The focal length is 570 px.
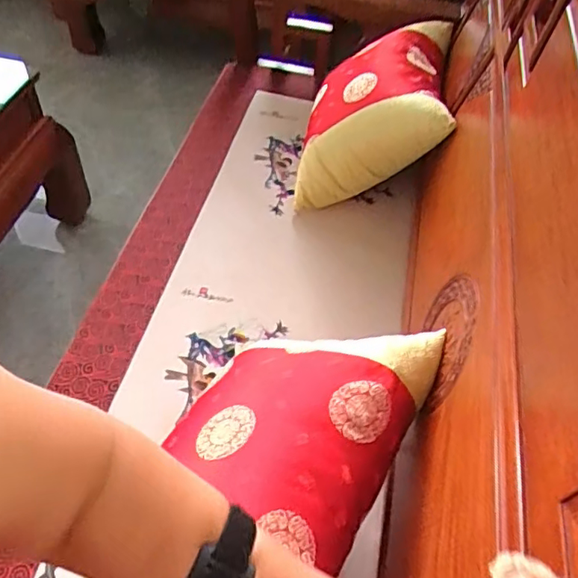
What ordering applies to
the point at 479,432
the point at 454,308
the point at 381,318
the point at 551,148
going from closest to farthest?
the point at 479,432 < the point at 551,148 < the point at 454,308 < the point at 381,318

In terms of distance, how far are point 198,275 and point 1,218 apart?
60.6 cm

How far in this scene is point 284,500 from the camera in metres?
0.61

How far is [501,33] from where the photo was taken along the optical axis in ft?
3.40

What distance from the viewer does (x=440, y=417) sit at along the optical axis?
0.70m

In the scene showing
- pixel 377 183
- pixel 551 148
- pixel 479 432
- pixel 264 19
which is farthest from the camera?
pixel 264 19

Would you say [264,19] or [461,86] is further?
[264,19]

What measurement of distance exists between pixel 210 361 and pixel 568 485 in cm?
68.6

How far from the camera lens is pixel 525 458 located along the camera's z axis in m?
0.49

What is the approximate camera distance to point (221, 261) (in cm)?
114.4

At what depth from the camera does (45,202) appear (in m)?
1.78

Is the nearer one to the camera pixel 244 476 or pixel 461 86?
pixel 244 476

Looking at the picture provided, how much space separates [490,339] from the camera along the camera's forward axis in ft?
2.08

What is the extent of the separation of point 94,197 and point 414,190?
1533 mm

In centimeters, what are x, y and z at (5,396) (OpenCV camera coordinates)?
(-13.2, 5.0, 26.6)

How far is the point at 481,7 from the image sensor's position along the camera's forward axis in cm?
126.5

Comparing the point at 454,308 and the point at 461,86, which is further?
the point at 461,86

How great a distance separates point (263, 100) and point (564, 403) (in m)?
1.23

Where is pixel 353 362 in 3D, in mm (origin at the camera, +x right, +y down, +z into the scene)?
(82, 94, 724)

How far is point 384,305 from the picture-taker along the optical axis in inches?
43.69

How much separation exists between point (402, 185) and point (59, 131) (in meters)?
0.93

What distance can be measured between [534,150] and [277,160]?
0.76 meters

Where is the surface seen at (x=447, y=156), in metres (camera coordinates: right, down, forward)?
(0.307, -0.257, 1.101)
